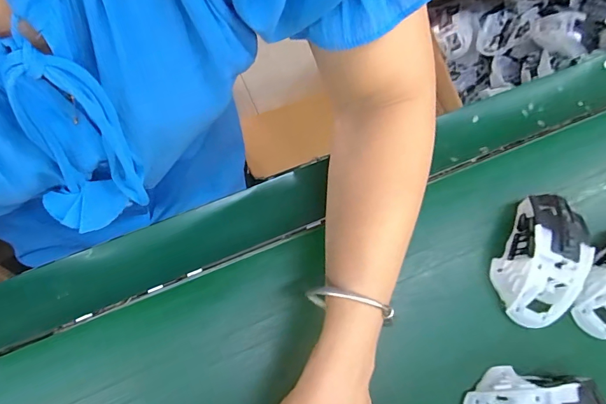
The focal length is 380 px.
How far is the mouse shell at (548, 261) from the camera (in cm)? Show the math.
Opposite edges: (566, 201), (511, 321)
Real size ≈ 11.5 cm
Apparent size = √((566 − 511)² + (321 − 201)²) = 132 px
Distance from the camera = focal length × real size ÷ apparent size = 380 × 11.5 ÷ 132 = 33.1 cm
